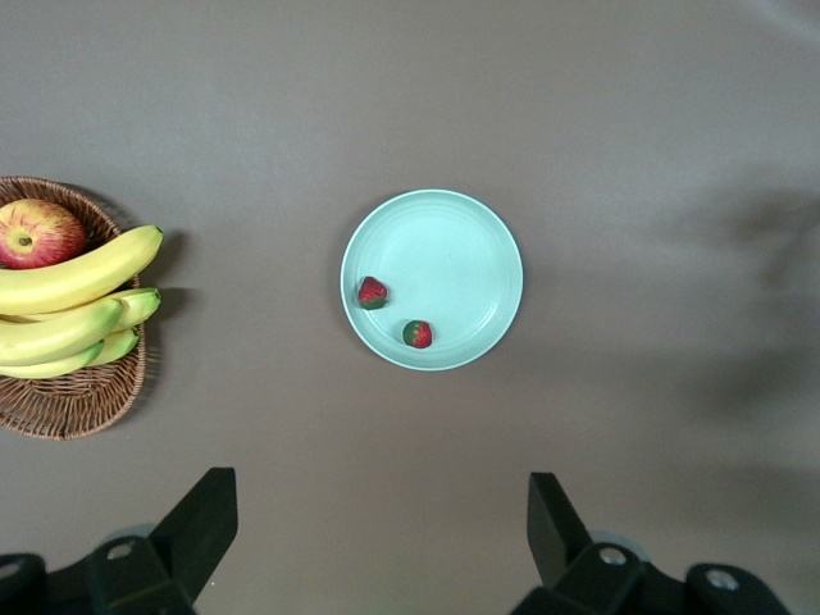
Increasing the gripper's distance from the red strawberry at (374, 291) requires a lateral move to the right.
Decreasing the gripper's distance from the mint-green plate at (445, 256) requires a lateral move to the right.
